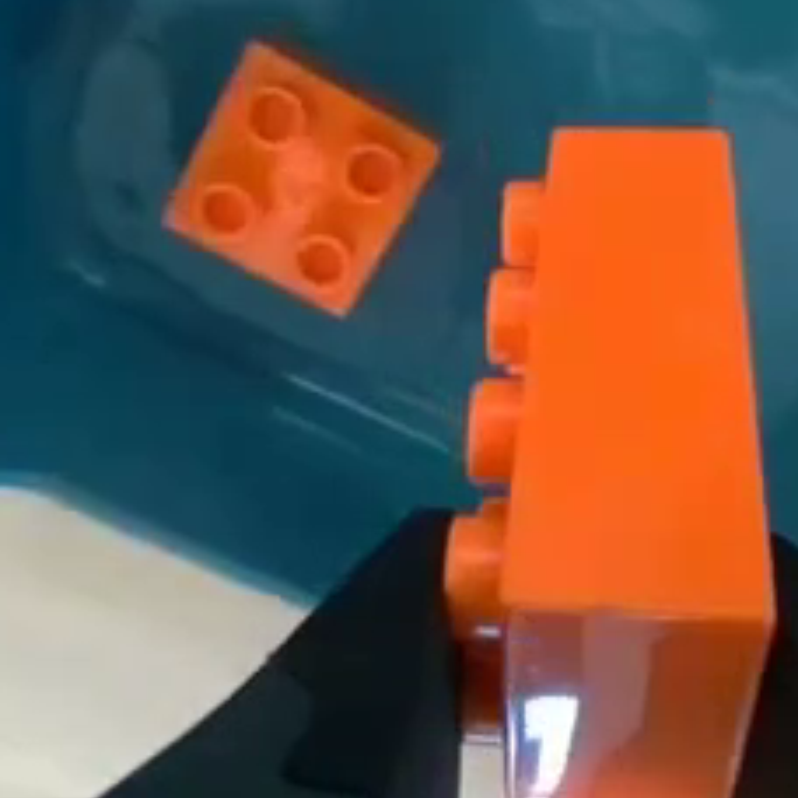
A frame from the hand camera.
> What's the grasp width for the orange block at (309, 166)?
Best guess: 3.1 centimetres.
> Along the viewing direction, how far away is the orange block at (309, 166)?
The orange block at (309, 166) sits about 16.9 centimetres away.
